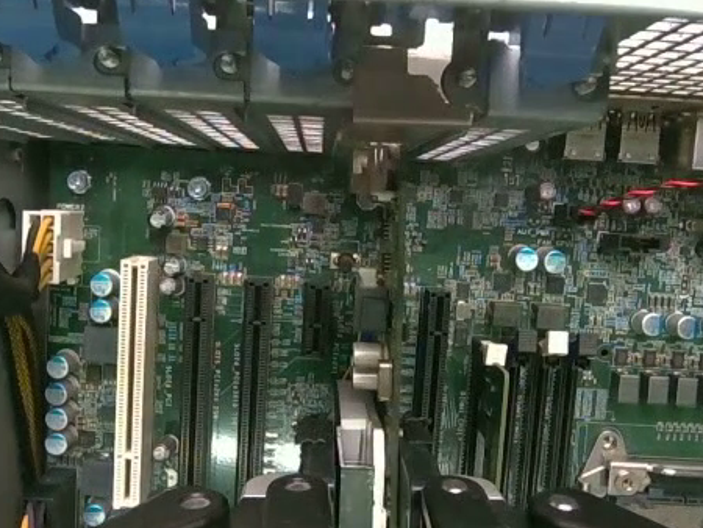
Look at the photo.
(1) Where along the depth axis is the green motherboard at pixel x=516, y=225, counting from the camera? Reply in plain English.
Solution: Looking through the camera, the green motherboard at pixel x=516, y=225 is about 21.7 centimeters away.
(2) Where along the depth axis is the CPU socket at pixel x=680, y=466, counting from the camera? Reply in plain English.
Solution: Looking through the camera, the CPU socket at pixel x=680, y=466 is about 22.3 centimeters away.
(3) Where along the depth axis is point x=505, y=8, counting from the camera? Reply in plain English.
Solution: Looking through the camera, point x=505, y=8 is about 6.6 centimeters away.
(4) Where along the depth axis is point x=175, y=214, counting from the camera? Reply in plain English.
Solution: Looking through the camera, point x=175, y=214 is about 21.1 centimeters away.
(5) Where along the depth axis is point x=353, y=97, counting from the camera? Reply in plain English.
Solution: Looking through the camera, point x=353, y=97 is about 10.5 centimeters away.
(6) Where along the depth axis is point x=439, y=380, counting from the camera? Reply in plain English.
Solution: Looking through the camera, point x=439, y=380 is about 21.5 centimeters away.
